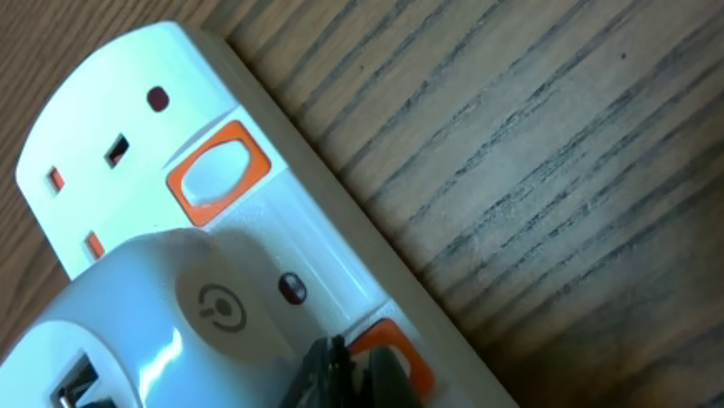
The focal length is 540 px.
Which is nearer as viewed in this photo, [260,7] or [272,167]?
[272,167]

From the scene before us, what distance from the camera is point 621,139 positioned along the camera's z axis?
0.338ft

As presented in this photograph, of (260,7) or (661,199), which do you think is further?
(260,7)

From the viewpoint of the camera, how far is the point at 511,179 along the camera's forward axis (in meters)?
0.113

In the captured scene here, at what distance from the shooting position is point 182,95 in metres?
0.121

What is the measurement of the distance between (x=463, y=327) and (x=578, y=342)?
2.3 cm

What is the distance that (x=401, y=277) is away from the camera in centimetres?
11.5

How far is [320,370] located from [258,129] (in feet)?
0.186

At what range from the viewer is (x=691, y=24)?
9.7 centimetres

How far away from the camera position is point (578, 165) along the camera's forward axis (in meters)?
0.107

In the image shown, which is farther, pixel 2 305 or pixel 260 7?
pixel 2 305

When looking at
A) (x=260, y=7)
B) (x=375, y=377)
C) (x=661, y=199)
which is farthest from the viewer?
(x=260, y=7)

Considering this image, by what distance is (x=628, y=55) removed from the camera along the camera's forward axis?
10.2cm

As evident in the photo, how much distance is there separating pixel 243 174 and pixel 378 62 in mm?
40

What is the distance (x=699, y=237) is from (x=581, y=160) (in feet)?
0.081

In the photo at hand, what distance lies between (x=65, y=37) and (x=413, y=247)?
135 mm

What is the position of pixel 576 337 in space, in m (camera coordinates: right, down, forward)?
(0.043, 0.026, 0.109)

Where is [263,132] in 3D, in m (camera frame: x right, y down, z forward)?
(-0.021, -0.016, 0.117)

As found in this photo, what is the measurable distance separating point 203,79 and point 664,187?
0.098 m

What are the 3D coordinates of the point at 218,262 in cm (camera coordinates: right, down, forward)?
(-2.6, 1.0, 9.8)

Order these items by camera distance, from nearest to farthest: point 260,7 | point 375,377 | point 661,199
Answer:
point 375,377
point 661,199
point 260,7

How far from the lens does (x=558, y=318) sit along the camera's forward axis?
110 millimetres

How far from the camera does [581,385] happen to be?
0.109 metres
